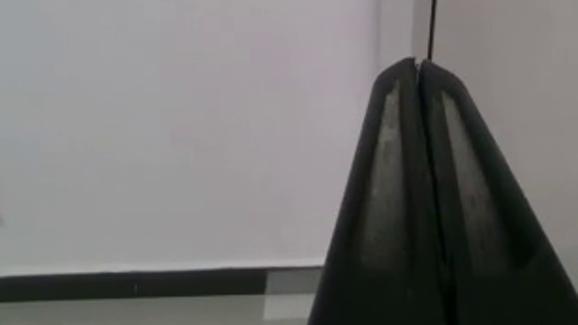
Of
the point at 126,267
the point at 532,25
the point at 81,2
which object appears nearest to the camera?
the point at 532,25

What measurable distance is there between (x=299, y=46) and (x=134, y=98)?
19.9 cm

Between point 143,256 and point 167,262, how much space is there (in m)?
0.04

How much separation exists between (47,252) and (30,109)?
269mm

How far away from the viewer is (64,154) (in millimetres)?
776

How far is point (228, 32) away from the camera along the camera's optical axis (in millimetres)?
637

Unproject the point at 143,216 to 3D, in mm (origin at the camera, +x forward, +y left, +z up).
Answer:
(855, 190, -69)

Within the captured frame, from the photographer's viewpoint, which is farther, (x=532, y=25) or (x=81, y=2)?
(x=81, y=2)

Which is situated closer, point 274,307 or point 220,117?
point 220,117

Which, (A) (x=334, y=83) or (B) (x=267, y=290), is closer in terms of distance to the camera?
(A) (x=334, y=83)

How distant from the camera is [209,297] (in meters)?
0.97

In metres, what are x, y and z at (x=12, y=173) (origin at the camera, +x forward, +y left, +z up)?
(0.805, 0.337, -0.011)

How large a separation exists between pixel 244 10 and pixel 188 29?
0.06 metres

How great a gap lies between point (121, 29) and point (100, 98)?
100mm

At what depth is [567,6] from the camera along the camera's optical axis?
11.43 inches

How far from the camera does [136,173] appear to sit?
31.27 inches

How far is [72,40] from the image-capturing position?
2.151 feet

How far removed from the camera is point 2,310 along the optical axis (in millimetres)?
993

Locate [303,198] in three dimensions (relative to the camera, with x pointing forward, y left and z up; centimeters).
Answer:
(81.7, -1.9, -4.5)

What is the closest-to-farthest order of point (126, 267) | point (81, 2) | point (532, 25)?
point (532, 25), point (81, 2), point (126, 267)

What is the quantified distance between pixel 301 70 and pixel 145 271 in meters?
0.43

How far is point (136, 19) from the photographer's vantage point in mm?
634

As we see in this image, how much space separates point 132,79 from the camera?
2.258 ft
